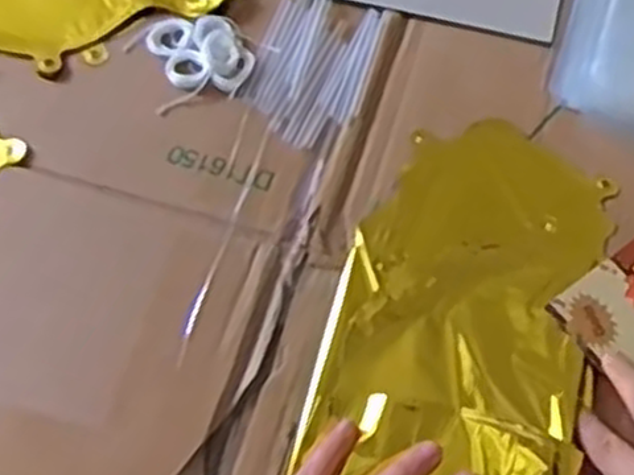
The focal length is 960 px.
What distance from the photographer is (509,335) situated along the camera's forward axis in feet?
1.70

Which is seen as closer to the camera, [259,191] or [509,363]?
[509,363]

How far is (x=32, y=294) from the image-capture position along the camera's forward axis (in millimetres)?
557

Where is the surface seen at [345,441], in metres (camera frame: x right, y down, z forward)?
(0.015, 0.106, 0.503)

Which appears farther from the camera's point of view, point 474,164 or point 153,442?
point 474,164

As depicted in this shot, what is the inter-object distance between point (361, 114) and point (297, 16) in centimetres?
8.5

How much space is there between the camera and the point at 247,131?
1.941ft

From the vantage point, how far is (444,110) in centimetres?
58.5

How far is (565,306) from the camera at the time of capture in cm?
52.2

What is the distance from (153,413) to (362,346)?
11.5 centimetres

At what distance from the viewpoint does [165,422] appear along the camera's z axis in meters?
0.52

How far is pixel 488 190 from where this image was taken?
55.7 centimetres

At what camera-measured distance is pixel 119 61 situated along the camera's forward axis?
61.7 cm

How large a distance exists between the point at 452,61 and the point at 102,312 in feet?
0.85

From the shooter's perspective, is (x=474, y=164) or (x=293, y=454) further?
(x=474, y=164)

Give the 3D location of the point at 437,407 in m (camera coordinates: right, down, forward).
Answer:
(0.065, 0.090, 0.512)

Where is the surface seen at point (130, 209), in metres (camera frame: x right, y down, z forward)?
(-0.108, -0.017, 0.576)

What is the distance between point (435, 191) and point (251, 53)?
0.15 metres

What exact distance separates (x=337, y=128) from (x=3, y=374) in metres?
0.23

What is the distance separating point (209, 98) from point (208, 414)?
19.6 cm

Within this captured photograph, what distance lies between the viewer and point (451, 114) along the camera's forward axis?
22.94 inches
